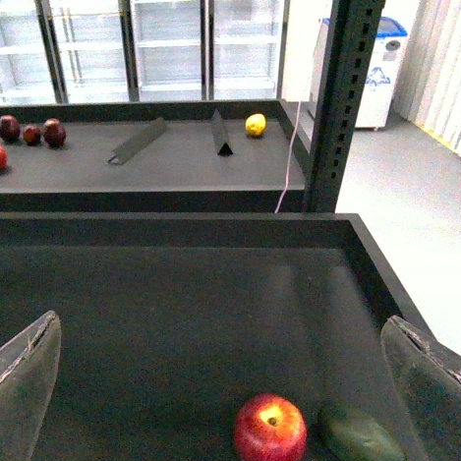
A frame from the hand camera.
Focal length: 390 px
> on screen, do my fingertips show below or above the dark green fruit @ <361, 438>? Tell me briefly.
The fingertips appear above the dark green fruit @ <361, 438> in the picture.
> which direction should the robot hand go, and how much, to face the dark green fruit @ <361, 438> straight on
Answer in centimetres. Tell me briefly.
I'd say 18.0cm right and 33.2cm down.
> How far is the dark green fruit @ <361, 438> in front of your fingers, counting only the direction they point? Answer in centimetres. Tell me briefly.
Still 18.5cm.
